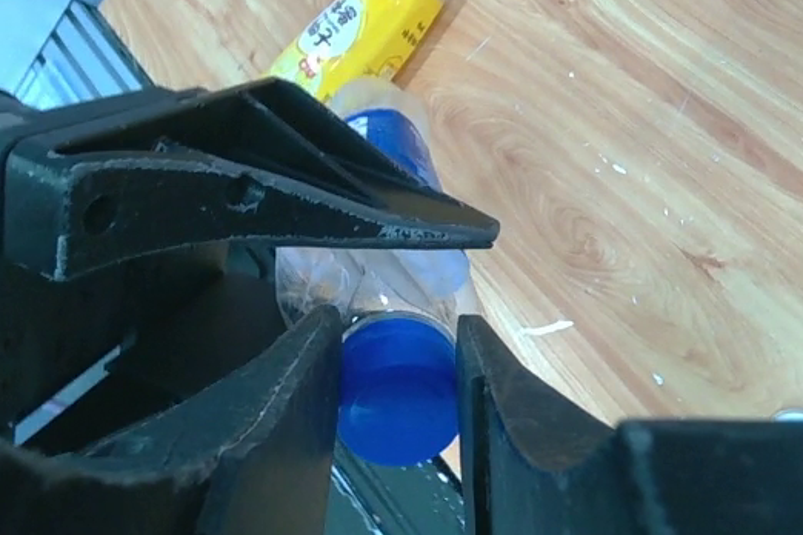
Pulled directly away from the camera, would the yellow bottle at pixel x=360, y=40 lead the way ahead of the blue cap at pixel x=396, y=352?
yes
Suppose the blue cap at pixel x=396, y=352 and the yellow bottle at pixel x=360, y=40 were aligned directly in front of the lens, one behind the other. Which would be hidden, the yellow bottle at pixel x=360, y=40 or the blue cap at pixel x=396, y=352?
the yellow bottle
